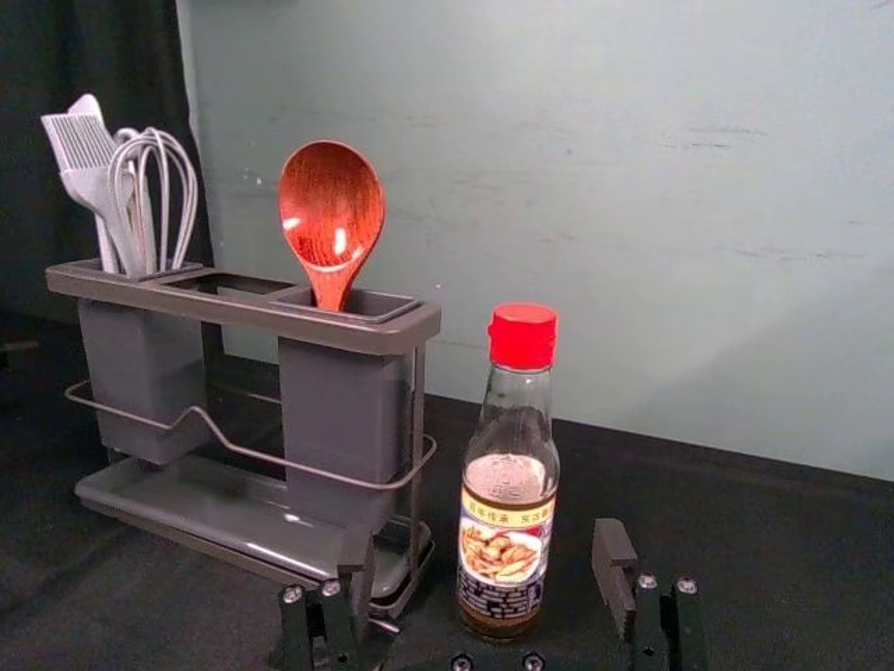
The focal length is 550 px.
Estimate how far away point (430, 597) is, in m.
0.30
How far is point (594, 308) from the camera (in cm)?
79.0
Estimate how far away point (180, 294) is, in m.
0.28
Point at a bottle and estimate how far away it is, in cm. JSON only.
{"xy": [506, 524], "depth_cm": 25.0}
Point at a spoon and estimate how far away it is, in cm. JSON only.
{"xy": [333, 210], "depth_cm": 29.9}
